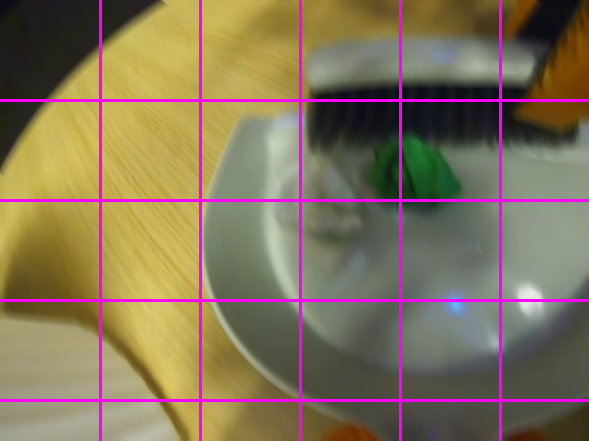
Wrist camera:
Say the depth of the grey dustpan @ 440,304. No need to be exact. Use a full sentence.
The z-distance from the camera to the grey dustpan @ 440,304 is 0.13 m.
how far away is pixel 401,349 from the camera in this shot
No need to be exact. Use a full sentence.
The image puts pixel 401,349 at a depth of 0.13 m.
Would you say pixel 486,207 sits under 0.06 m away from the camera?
no
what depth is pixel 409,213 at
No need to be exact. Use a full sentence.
The depth of pixel 409,213 is 0.14 m.
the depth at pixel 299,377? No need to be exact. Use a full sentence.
The z-distance from the camera to pixel 299,377 is 0.11 m.
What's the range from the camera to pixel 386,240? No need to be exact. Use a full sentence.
Along the camera's viewing axis, pixel 386,240 is 0.14 m out.
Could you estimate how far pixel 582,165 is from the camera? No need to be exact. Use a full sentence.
The distance between the lens and pixel 582,165 is 0.12 m.
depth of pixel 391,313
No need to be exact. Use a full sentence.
The range from the camera to pixel 391,313 is 0.13 m.
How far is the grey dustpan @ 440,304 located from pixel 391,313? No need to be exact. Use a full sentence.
The vector from the grey dustpan @ 440,304 to pixel 391,313 has a length of 0.02 m.
